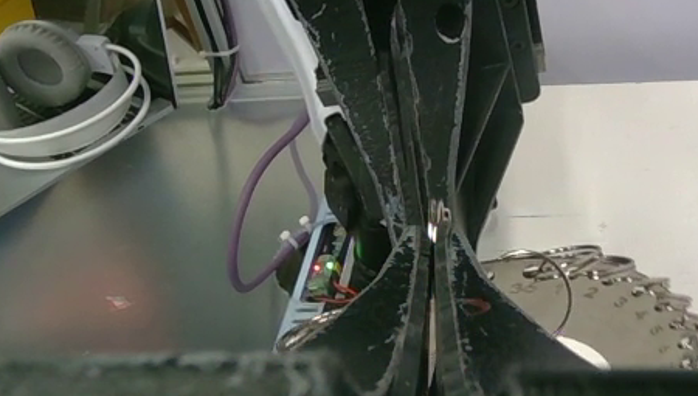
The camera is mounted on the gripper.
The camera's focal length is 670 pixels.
> Depth-wise, how much farther is the surface at (287, 109) than the surface at (203, 215)? Roughly is fine. Tell me briefly.
The front-to-back separation from the surface at (203, 215) back to the surface at (287, 109) is 124 mm.
> how far apart the surface at (5, 331) and the surface at (17, 238)
Roughly is fine. Tell me briefly.
The 3D distance between the surface at (5, 331) and the surface at (17, 238) comes to 123 mm.
> The surface at (565, 208) further away than the surface at (393, 170)?
yes
